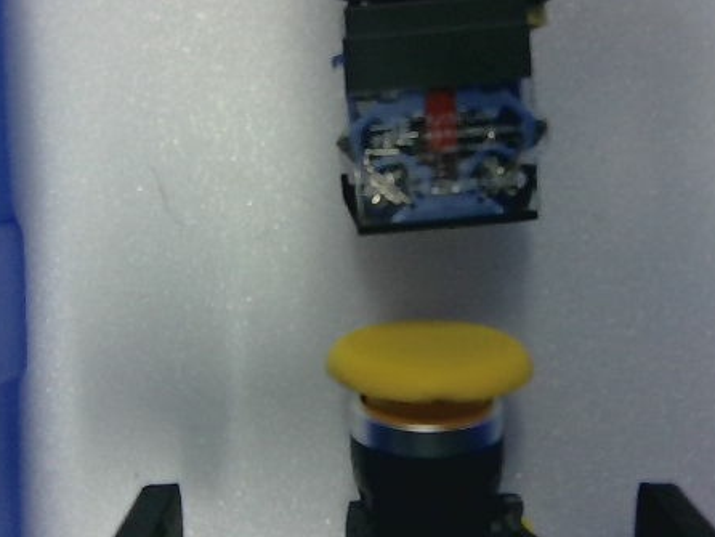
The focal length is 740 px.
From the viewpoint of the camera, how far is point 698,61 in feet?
0.510

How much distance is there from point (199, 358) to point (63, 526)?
48 millimetres

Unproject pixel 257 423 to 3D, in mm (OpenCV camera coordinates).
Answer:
(-22, 34, 165)

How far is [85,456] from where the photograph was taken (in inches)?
6.49

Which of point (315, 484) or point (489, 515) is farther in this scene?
point (315, 484)

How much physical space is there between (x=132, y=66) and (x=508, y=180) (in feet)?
0.273

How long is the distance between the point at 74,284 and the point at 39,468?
42mm

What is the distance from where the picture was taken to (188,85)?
156mm

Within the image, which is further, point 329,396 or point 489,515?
point 329,396

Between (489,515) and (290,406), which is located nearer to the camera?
(489,515)

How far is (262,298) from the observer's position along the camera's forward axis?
162 mm

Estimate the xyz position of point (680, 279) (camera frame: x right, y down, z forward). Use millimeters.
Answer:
(70, 2, 161)

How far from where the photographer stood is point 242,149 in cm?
15.8

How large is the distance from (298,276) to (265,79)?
4.3 centimetres

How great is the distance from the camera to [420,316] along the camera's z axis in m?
0.162

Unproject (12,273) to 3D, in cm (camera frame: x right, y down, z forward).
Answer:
(-7.2, 0.1, 15.6)

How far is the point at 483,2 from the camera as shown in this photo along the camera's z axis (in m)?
0.124

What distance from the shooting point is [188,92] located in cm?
15.7

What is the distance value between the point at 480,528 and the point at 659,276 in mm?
66

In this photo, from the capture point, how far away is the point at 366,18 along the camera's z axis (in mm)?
125

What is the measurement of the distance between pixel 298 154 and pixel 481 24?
0.050m
